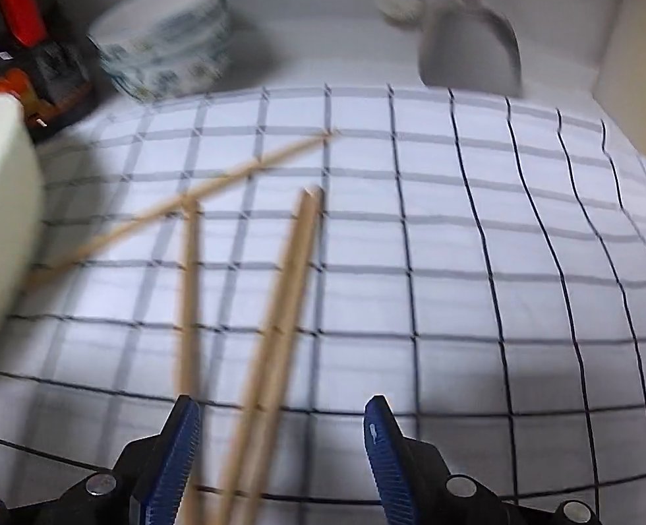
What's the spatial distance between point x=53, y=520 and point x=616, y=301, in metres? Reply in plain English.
A straight line from point x=53, y=520 to point x=616, y=301 would be 0.276 m long.
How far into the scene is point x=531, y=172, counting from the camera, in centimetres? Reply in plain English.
Looking through the camera, point x=531, y=172 is about 26.7 cm away.
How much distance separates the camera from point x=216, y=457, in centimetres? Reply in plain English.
Looking through the camera, point x=216, y=457 is about 15.4 cm away.
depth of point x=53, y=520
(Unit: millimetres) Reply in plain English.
The estimated depth of point x=53, y=520 from the camera is 51 mm.
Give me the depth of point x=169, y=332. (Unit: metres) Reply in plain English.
Point x=169, y=332 lies at roughly 0.193 m from the camera.
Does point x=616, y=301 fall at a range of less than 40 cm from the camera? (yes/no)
Yes
